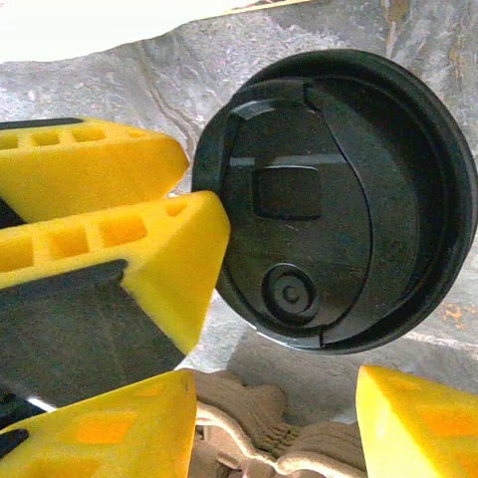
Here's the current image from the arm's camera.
Q: To shove the lid seen at (x=341, y=199) toward the middle of the image, which side of it do you press on, right or left?
A: right
Q: If only the right half of the picture were kept, would the lid seen at (x=341, y=199) be cropped out?
A: no
